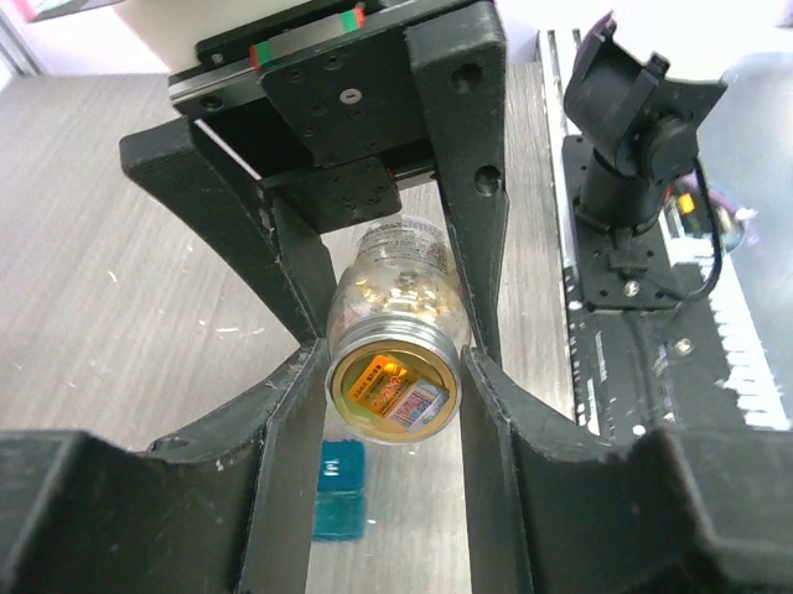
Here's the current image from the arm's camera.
Question: Measure the width of the bottle from the image. In metres, please. Roughly is fine.
Answer: 0.05

Question: How far into the scene is the bottle, counting from the camera in metres? Roughly is fine.
Answer: 0.14

